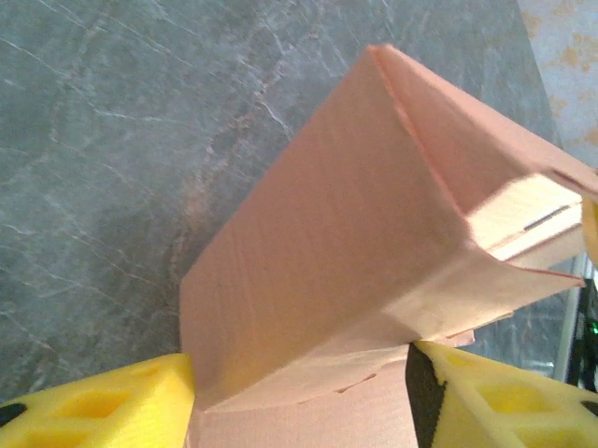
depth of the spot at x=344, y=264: 6.3 cm
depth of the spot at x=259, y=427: 14.4 cm
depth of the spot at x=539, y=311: 38.2 cm
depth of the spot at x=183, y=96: 14.2 cm
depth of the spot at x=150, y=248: 12.6 cm
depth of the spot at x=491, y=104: 36.8 cm
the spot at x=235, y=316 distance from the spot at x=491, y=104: 37.8 cm
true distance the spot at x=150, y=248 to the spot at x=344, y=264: 8.5 cm
